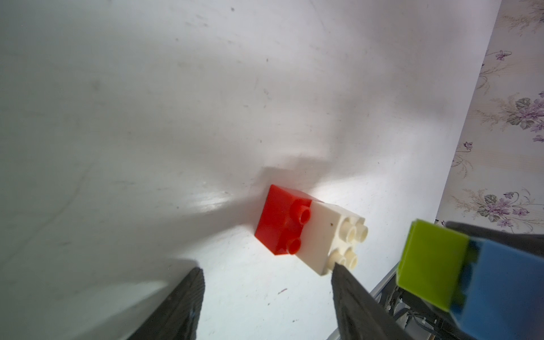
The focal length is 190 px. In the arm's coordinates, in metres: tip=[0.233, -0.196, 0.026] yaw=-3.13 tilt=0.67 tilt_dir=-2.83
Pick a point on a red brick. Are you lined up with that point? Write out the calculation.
Red brick: at (279, 220)
Spot straight below the gripper: (248, 251)
Error right in the picture ≈ 0.012 m
Error up in the picture ≈ 0.022 m
Picture right, in the arm's axes = (cos(yaw), sin(yaw)) = (cos(-3.13), sin(-3.13)) = (-1.000, -0.012)
Picture up, in the arm's axes = (-sin(yaw), cos(yaw)) = (0.012, -1.000)
Move = error right * picture right + error up * picture up = 0.012 * (-1.000, -0.012) + 0.022 * (0.012, -1.000) = (-0.012, -0.022) m
New position = tip + move = (0.233, -0.196) + (-0.012, -0.022) = (0.221, -0.218) m
Distance to move = sqrt((-0.012)^2 + (-0.022)^2) = 0.025 m
Lined up (within 0.02 m)? 0.025 >= 0.02, so no
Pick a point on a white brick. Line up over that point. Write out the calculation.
White brick: at (332, 235)
Spot straight below the gripper: (248, 251)
Error right in the picture ≈ 0.028 m
Error up in the picture ≈ 0.018 m
Picture right, in the arm's axes = (cos(yaw), sin(yaw)) = (cos(-3.13), sin(-3.13)) = (-1.000, -0.012)
Picture up, in the arm's axes = (-sin(yaw), cos(yaw)) = (0.012, -1.000)
Move = error right * picture right + error up * picture up = 0.028 * (-1.000, -0.012) + 0.018 * (0.012, -1.000) = (-0.028, -0.018) m
New position = tip + move = (0.233, -0.196) + (-0.028, -0.018) = (0.205, -0.214) m
Distance to move = sqrt((-0.028)^2 + (-0.018)^2) = 0.033 m
Lined up before moving (within 0.02 m)? 0.033 >= 0.02, so no
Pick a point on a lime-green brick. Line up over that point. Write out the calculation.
Lime-green brick: at (427, 265)
Spot straight below the gripper: (248, 251)
Error right in the picture ≈ 0.052 m
Error up in the picture ≈ 0.011 m (measured parallel to the ground, though from here the point appears below the landing spot)
Picture right, in the arm's axes = (cos(yaw), sin(yaw)) = (cos(-3.13), sin(-3.13)) = (-1.000, -0.012)
Picture up, in the arm's axes = (-sin(yaw), cos(yaw)) = (0.012, -1.000)
Move = error right * picture right + error up * picture up = 0.052 * (-1.000, -0.012) + 0.011 * (0.012, -1.000) = (-0.052, -0.012) m
New position = tip + move = (0.233, -0.196) + (-0.052, -0.012) = (0.181, -0.208) m
Distance to move = sqrt((-0.052)^2 + (-0.012)^2) = 0.053 m
Lined up before moving (within 0.02 m)? 0.053 >= 0.02, so no
